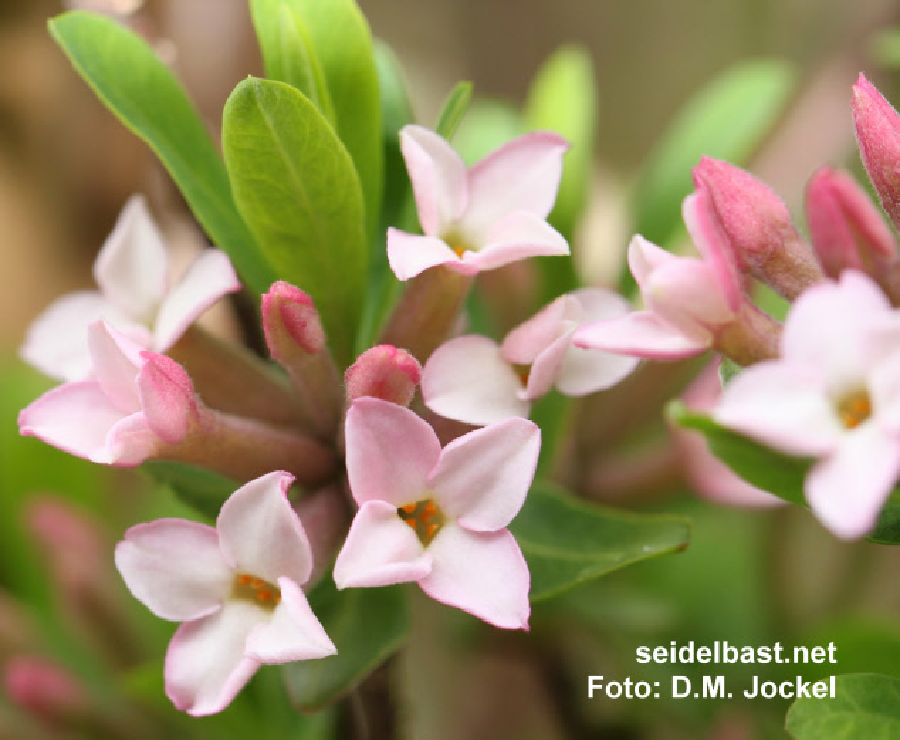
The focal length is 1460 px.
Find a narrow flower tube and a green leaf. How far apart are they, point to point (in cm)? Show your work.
Narrow flower tube: pixel (161, 419), depth ~ 7.8 cm
Green leaf: pixel (393, 195), depth ~ 9.7 cm
Difference in the image plane ~ 1.8 cm
Depth difference = 9.7 - 7.8 = 1.9 cm
Straight-line distance = sqrt(difference in the image plane**2 + depth difference**2) = sqrt(1.8**2 + 1.9**2) = 2.6 cm
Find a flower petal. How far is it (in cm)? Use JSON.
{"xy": [639, 337], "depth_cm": 7.5}
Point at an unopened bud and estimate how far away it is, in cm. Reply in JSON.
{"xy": [304, 355], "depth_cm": 8.3}
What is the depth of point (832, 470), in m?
0.07
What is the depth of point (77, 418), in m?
0.08
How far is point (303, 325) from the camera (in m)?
0.08
